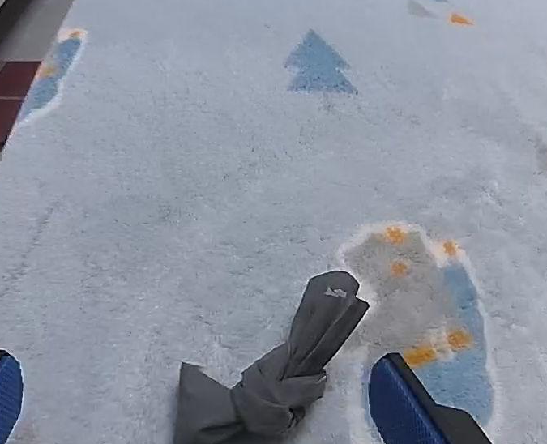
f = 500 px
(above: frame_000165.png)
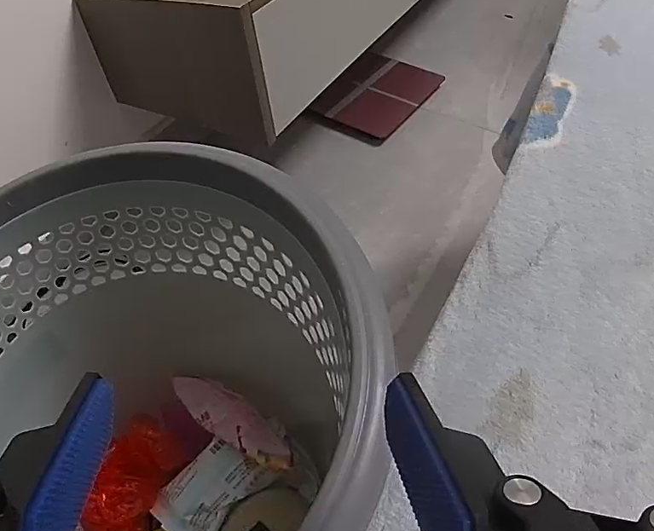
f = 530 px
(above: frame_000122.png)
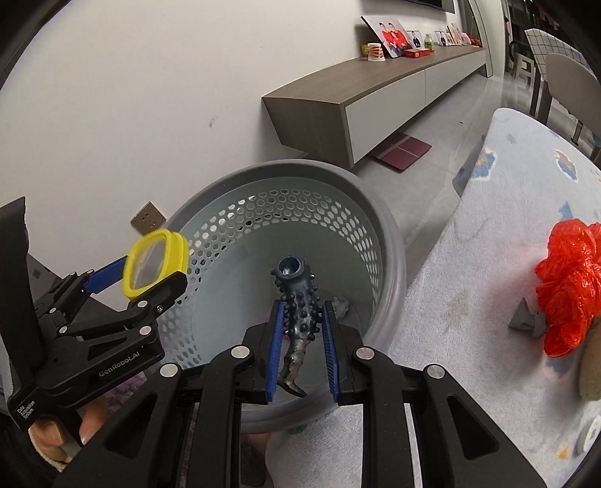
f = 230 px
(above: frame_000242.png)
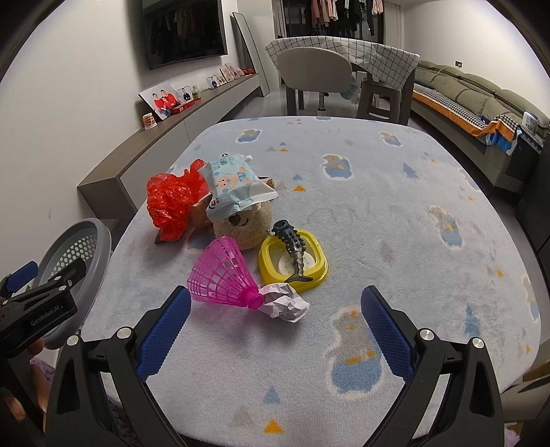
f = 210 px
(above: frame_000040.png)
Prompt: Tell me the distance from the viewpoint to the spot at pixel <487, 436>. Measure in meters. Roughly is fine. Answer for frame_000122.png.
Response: Somewhere near 0.17 m.

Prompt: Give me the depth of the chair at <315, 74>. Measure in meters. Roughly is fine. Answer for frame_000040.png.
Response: Looks like 0.74 m.

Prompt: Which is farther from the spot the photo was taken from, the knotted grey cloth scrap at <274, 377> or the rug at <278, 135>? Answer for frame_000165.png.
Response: My answer is the rug.

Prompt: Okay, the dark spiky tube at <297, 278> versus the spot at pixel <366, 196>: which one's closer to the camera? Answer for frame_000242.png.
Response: The dark spiky tube at <297, 278>, I think.

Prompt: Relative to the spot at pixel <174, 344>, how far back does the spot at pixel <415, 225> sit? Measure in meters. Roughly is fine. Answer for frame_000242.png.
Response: Something like 0.47 m.

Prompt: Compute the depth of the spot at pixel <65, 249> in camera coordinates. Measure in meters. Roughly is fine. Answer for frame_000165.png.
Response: 0.16 m, roughly.

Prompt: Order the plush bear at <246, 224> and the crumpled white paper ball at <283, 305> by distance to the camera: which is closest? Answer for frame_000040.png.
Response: The crumpled white paper ball is the nearer one.

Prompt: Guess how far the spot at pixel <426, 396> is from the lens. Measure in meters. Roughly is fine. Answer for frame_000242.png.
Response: It's about 0.06 m away.

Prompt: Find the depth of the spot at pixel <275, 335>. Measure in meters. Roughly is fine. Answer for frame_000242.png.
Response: It's about 0.09 m away.

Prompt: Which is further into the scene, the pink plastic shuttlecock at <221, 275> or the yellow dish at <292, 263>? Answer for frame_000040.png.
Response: The yellow dish, I'd say.

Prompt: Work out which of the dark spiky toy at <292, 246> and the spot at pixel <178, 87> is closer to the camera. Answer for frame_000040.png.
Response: the dark spiky toy at <292, 246>

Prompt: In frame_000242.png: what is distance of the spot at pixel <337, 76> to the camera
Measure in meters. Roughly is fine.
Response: I'd say 0.58 m.

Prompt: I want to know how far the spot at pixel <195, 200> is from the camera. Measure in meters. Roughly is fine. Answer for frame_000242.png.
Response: About 0.25 m from the camera.

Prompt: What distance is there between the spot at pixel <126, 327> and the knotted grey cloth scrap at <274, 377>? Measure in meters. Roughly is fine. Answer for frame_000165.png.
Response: My estimate is 0.05 m.

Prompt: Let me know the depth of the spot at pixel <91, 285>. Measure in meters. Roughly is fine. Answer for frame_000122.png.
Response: 0.31 m from the camera.

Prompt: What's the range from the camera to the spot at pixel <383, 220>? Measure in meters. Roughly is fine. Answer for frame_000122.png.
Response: Depth: 0.83 m.

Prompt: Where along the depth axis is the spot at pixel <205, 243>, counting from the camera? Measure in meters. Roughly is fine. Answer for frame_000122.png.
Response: Approximately 0.29 m.

